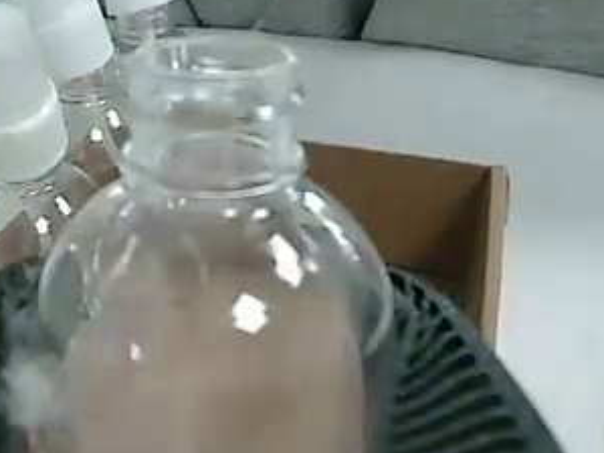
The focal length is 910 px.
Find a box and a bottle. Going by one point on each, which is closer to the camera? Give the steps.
Box: pixel (431, 213), depth ≈ 35.2 cm
Bottle: pixel (215, 300), depth ≈ 9.6 cm
Depths: 9.6 < 35.2
Closer: bottle
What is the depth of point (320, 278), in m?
0.101
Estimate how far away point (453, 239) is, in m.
0.355
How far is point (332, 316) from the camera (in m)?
0.100
